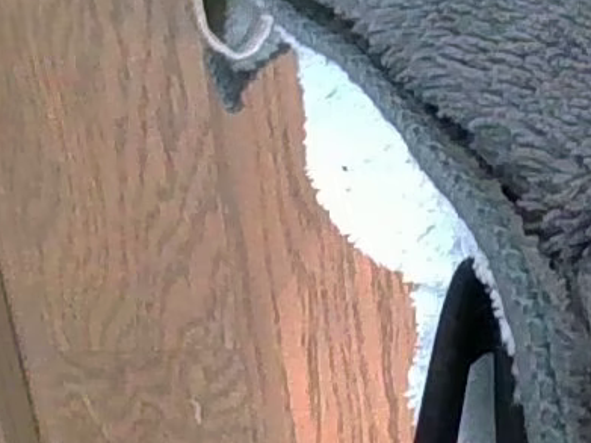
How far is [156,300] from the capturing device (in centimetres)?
51.7

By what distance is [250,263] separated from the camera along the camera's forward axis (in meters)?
0.499

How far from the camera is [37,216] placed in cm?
51.2

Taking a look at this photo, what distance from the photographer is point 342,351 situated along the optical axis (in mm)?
506

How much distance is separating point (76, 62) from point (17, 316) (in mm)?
139

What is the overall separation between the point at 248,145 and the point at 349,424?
15.6 centimetres

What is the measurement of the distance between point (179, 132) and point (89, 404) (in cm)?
16.3

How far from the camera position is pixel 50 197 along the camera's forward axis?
0.507 meters

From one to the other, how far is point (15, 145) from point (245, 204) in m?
0.110

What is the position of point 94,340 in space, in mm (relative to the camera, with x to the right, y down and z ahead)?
(-101, 63, 531)

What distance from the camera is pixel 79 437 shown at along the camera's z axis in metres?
0.555

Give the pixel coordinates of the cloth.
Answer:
[550, 9]

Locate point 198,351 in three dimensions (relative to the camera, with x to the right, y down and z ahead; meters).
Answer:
(-0.048, 0.068, 0.522)

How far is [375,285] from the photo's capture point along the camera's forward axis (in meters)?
0.489

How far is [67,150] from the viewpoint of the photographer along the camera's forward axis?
49.7cm
